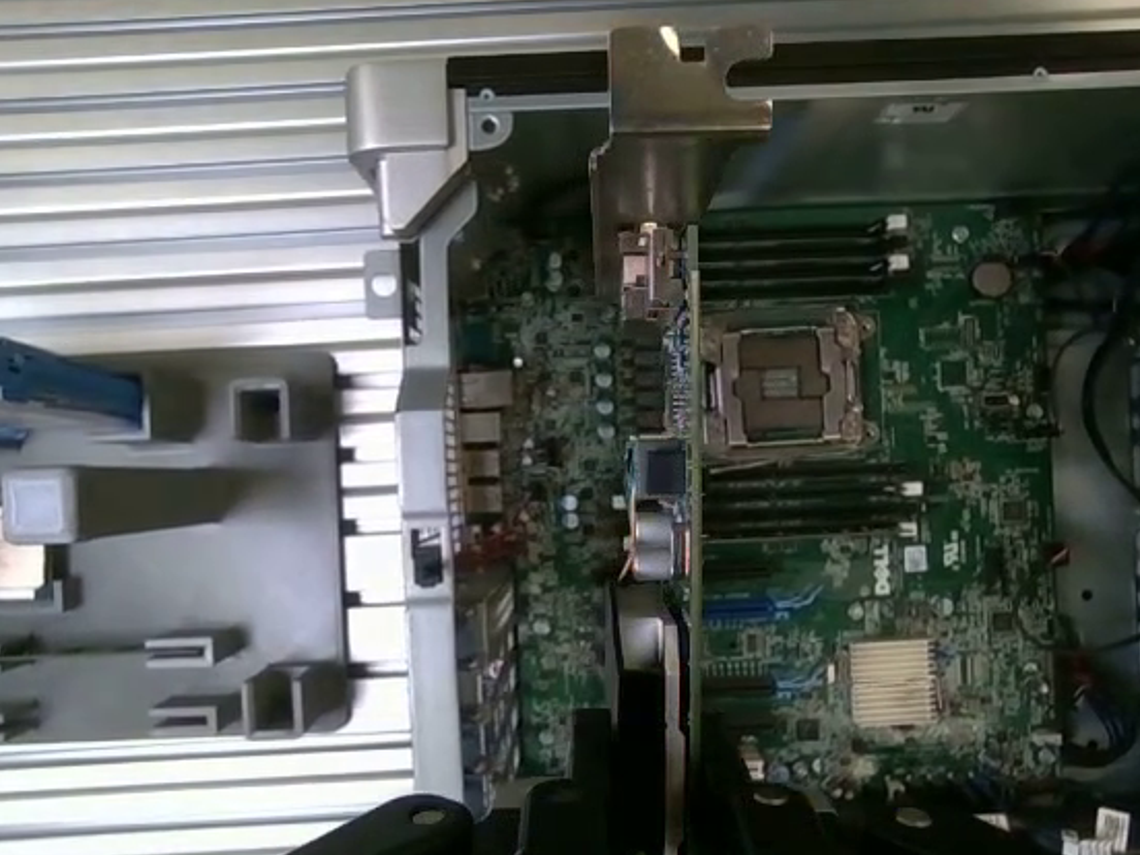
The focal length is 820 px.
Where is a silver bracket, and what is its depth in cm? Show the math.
Location: (409, 127)
Endpoints: (407, 60), (407, 236)
Span in the image = 236 - 60 = 176 px
True span: about 5.7 cm
Depth = focal length * true span / span in the image = 820 * 5.7 / 176 = 26.6 cm
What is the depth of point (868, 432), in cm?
42.2
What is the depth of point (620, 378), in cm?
41.9
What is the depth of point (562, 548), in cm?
42.2
